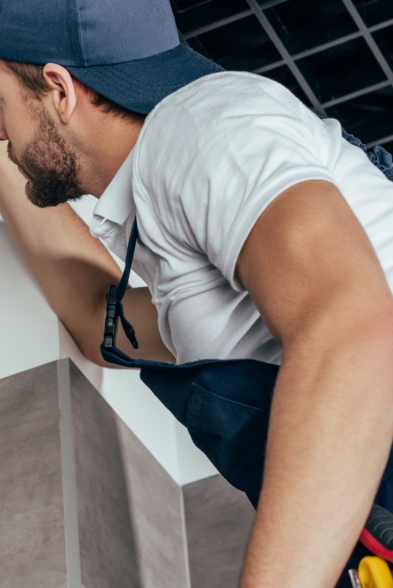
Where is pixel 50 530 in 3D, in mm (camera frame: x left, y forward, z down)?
(227, 2174, 368)

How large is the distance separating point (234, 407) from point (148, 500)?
46.2 inches

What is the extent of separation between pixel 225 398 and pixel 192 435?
0.19 ft

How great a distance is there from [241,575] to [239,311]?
409mm

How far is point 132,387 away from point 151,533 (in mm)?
289

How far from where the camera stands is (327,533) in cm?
111

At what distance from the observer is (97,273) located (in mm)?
2364

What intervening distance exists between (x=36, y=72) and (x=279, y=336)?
55cm

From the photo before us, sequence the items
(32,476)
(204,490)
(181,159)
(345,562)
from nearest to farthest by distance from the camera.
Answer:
1. (345,562)
2. (181,159)
3. (32,476)
4. (204,490)

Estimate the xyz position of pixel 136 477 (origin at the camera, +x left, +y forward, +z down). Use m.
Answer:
(0.11, 2.53, 0.33)

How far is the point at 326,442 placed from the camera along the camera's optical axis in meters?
1.14

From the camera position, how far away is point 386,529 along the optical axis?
1.23 m

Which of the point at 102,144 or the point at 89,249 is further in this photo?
the point at 89,249

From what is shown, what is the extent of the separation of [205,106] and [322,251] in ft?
0.80

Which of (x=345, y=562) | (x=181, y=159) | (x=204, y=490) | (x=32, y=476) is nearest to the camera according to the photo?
(x=345, y=562)

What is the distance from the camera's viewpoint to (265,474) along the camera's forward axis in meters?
1.14

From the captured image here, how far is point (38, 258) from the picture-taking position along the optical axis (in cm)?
238

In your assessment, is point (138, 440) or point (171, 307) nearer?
point (171, 307)

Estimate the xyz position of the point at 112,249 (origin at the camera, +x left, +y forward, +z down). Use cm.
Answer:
(10, 164, -5)

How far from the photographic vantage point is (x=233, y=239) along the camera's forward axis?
131cm

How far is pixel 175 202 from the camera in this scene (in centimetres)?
139

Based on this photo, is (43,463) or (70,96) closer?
(70,96)

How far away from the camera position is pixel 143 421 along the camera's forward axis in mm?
2665
